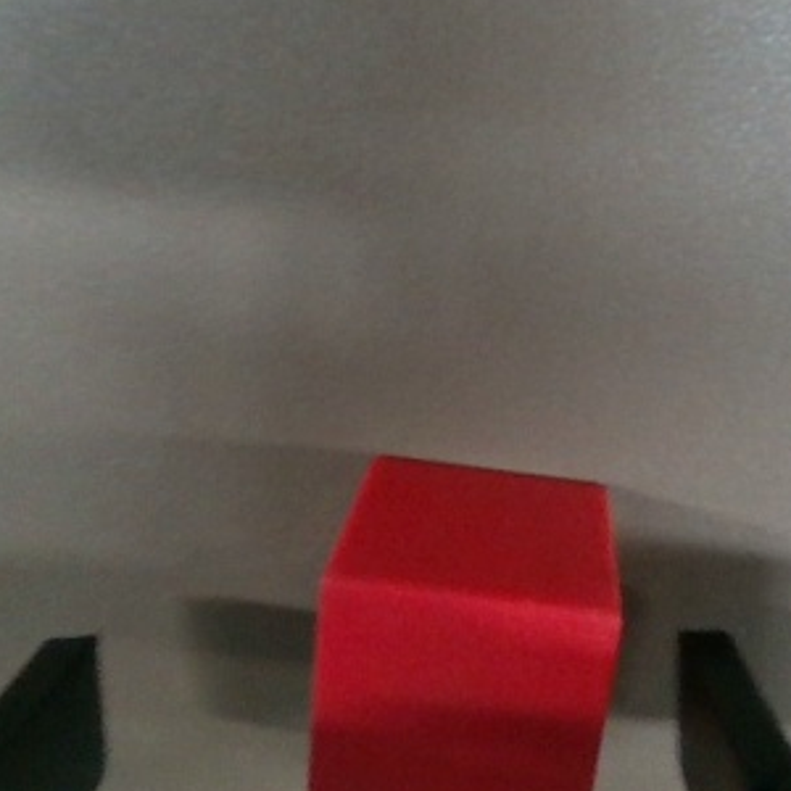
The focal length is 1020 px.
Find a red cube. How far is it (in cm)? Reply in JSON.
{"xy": [470, 589], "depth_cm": 11.8}
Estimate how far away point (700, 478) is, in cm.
14.2
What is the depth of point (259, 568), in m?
0.15
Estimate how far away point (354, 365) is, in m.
0.14
